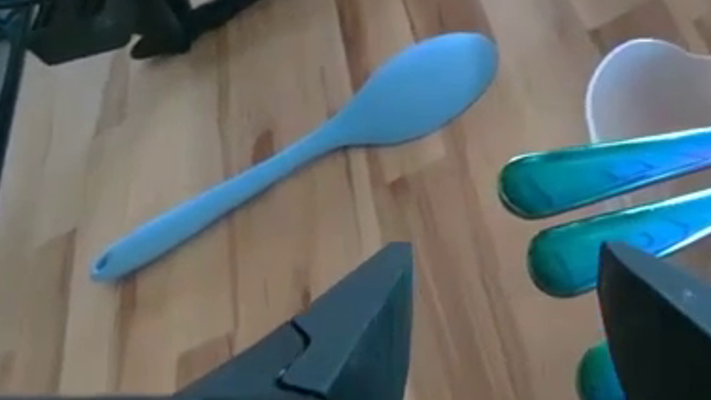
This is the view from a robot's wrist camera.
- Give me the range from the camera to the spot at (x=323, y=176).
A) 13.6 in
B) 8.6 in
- A
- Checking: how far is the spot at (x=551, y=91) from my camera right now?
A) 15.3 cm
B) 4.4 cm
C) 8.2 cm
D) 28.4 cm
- D
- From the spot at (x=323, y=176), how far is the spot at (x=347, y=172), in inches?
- 0.6 in.
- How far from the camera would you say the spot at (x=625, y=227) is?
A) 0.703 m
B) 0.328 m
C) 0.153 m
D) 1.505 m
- C
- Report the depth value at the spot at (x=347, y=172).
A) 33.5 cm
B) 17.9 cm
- A
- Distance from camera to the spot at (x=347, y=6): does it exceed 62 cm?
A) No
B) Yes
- A
